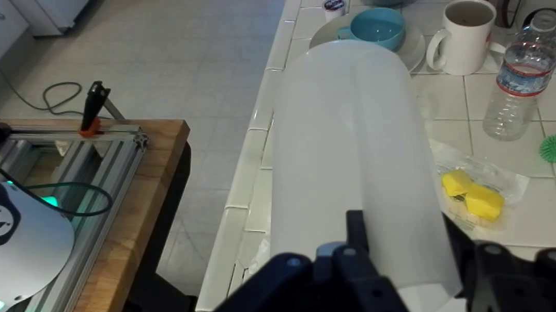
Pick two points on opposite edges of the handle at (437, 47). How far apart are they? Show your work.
Physical span ≈ 6.8 cm
Edge pixels: (433, 69), (441, 29)
Span in the image = √((441 - 433)² + (69 - 29)²) = 41 px
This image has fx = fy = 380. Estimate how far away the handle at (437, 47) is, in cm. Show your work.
Distance = focal length · physical span / span in the image = 380 · 6.8 / 41 = 63.0 cm
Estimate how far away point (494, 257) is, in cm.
12.2
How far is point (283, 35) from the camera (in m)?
0.790
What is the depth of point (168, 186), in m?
0.654
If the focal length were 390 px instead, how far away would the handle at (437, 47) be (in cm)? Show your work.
Distance = focal length · physical span / span in the image = 390 · 6.8 / 41 = 64.7 cm
